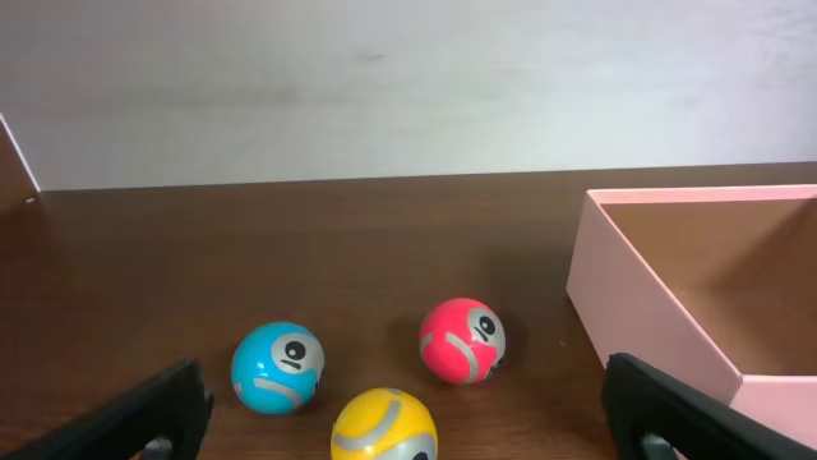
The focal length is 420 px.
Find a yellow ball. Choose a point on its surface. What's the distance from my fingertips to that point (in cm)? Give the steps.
Where the fingertips would meet: pixel (405, 377), depth ~ 9.5 cm
Yellow ball: pixel (384, 429), depth ~ 20.8 cm
Ahead = object depth - fingertip depth = 20.8 - 9.5 = 11.3 cm
Right of the fingertips ~ -1.2 cm
Down from the fingertips ~ 6.7 cm
Straight-line distance = sqrt(ahead**2 + right**2 + down**2) = sqrt(11.3**2 + (-1.2)**2 + 6.7**2) = 13.2 cm
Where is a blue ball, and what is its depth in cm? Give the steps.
Position in the image: (278, 353)
Edge pixels: (277, 322), (277, 413)
Size in pixels = 413 - 322 = 91 px
Physical size ~ 5.5 cm
Distance = focal length * physical size / size in pixels = 420 * 5.5 / 91 = 25.4 cm
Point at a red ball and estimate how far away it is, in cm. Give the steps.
Position in the image: (461, 331)
Edge pixels: (420, 340), (504, 340)
Size in pixels = 504 - 420 = 84 px
Physical size ~ 5.6 cm
Distance = focal length * physical size / size in pixels = 420 * 5.6 / 84 = 28.0 cm
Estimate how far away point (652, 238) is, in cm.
34.8
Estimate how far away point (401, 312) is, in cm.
36.9
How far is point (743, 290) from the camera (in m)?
0.368
